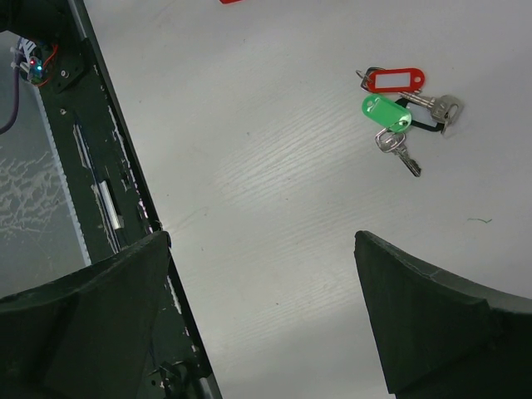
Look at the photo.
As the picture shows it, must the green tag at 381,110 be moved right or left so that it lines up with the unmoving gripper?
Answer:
left
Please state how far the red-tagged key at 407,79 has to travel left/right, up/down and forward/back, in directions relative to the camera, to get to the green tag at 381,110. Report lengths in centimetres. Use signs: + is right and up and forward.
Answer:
(-2.2, -2.6, +0.6)
